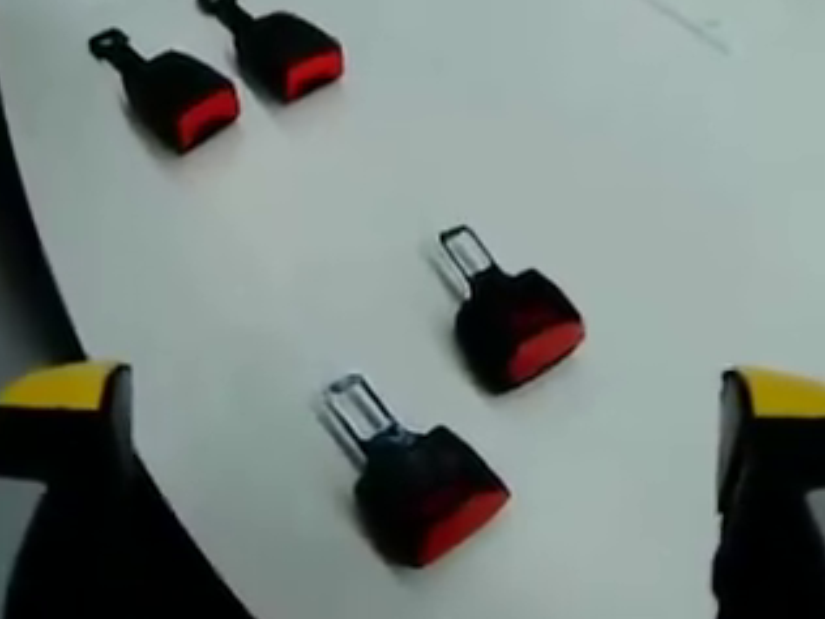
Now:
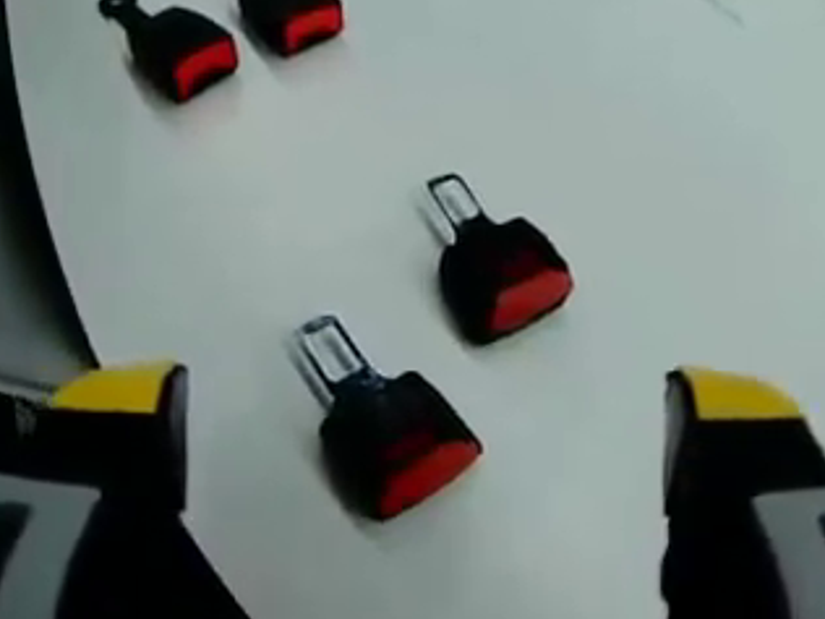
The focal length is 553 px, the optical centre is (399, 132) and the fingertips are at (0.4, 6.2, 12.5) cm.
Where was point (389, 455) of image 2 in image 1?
[423, 506]
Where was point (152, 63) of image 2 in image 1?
[152, 111]
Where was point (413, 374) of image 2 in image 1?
[442, 428]
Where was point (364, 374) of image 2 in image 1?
[393, 431]
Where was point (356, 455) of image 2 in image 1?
[391, 509]
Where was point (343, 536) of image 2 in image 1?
[383, 586]
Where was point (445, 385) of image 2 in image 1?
[472, 436]
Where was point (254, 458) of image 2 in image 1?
[293, 517]
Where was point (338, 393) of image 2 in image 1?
[369, 451]
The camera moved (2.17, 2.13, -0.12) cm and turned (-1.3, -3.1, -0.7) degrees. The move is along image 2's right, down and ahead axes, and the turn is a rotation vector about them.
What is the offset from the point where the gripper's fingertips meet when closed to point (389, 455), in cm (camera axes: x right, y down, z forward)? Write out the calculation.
Same point in image 1: (423, 506)
Lens distortion: too large to triangulate
Depth by eye: about 17.2 cm
Right of the camera: about -0.4 cm
Down from the camera: about 11.4 cm
From the fingertips = (right, down, depth) - fingertips = (-0.4, 11.4, 17.2) - (0.4, 6.2, 12.5) = (-0.8, 5.2, 4.7) cm
Is that point where the fingertips would close? no
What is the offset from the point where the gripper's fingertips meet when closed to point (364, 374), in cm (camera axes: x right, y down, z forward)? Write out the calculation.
Same point in image 1: (393, 431)
Lens distortion: significant, but it mostly cancels in the depth
With the camera's turn undone = (393, 431) rotated by (1.3, 3.1, 0.7) degrees = (419, 415)
Parallax in x = 419 - 364 = 55 px
Pixels from centre = 419 - 399 = 20 px
Depth = (focal length * move right - pixels from centre * move ahead) / parallax = (553 * 2.17 - 20 * (-0.12)) / 55 = (1200.01 - (-2.4)) / 55 = 1202.41 / 55 = 21.9 cm
Right of the camera: about -1.5 cm
Down from the camera: about 10.3 cm
From the fingertips = (right, down, depth) - fingertips = (-1.5, 10.3, 21.9) - (0.4, 6.2, 12.5) = (-1.9, 4.1, 9.4) cm
Is that point where the fingertips would close? no
